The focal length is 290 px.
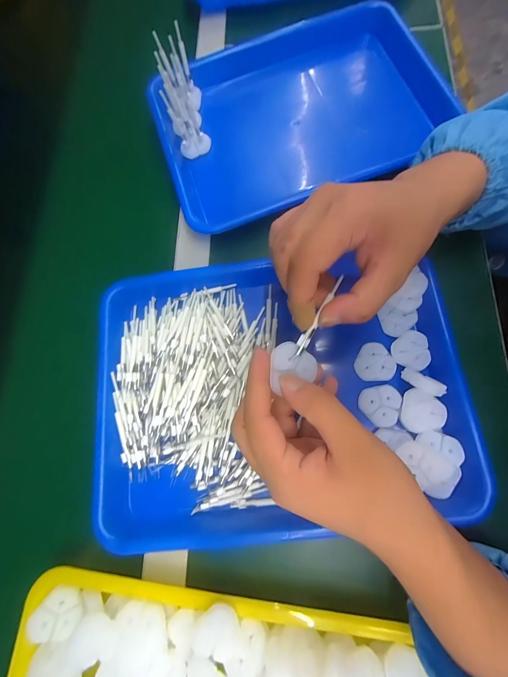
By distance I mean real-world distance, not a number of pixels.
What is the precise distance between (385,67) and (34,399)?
4.324 ft

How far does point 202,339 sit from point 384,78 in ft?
1.360

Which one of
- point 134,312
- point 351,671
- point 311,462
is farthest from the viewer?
point 134,312

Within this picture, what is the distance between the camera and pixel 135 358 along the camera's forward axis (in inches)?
10.98

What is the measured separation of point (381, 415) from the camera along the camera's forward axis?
26.0cm

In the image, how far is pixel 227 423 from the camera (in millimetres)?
264

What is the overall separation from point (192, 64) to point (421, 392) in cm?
46.5

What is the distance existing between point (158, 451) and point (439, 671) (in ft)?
0.778

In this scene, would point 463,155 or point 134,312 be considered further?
point 134,312

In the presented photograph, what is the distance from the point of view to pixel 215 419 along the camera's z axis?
0.859ft

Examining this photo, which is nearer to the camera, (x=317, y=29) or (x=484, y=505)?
(x=484, y=505)

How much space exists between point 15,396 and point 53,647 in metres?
1.022

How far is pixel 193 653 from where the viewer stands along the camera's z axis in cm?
22.0

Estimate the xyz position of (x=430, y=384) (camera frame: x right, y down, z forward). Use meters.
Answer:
(0.158, 0.041, 0.253)

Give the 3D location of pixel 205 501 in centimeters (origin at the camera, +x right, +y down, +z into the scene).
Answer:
(-4.3, 14.6, 26.1)

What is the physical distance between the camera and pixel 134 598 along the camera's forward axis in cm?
23.7

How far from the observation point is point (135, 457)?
0.904 feet

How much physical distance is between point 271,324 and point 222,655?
0.863 feet

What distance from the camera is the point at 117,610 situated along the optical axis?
0.777ft

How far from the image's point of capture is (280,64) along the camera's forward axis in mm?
377

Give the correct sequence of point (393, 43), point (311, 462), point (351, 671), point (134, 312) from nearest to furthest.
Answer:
point (311, 462) < point (351, 671) < point (134, 312) < point (393, 43)

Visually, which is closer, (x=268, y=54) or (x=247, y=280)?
(x=247, y=280)

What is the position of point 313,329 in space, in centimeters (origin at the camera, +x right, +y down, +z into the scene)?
(4.1, -0.6, 19.8)
